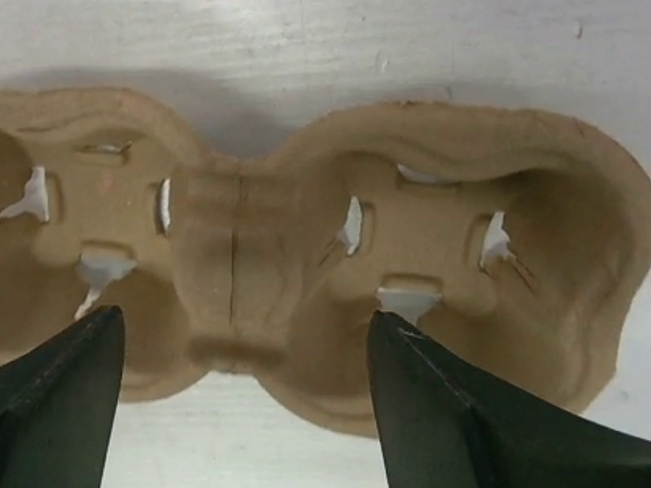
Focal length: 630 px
Operator: Guess how far the surface at x=542, y=3 is from the lens.
Robot: approx. 17.8 cm
Operator: Can you estimate how far the surface at x=72, y=221 is from the surface at x=440, y=350?
Robot: approx. 15.2 cm
Operator: How far back from the lens is the surface at x=321, y=256?
Robot: approx. 19.3 cm
Operator: How far is the surface at x=418, y=92 from me, looking through this camera?
Robot: approx. 19.1 cm
Operator: Estimate the camera's range to the surface at x=510, y=38.
Robot: approx. 18.3 cm
Operator: Looking at this photo, what's the depth of the surface at x=269, y=231?
Robot: approx. 16.9 cm
Operator: Out of the surface at x=440, y=350 and the surface at x=72, y=221, which one is the farther away?
Robot: the surface at x=72, y=221
Operator: Tell me the distance between the surface at x=321, y=256 and the surface at x=269, y=231.
Robot: approx. 2.9 cm
